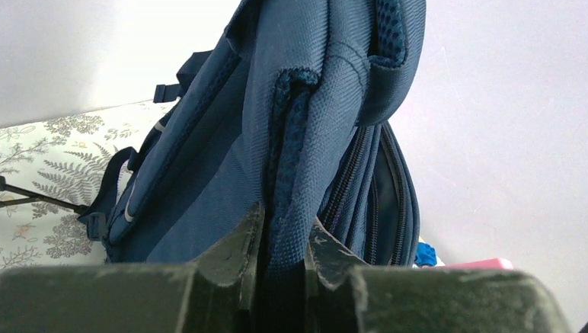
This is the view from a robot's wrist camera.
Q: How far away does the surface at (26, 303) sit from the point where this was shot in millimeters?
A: Relative to the camera, the surface at (26, 303) sits at a depth of 31 millimeters.
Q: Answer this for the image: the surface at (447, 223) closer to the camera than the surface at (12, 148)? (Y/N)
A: N
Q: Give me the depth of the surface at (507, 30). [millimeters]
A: Along the camera's viewing axis, the surface at (507, 30) is 647 millimeters out.
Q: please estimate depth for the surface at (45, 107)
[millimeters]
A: In this image, the depth of the surface at (45, 107) is roughly 469 millimeters.
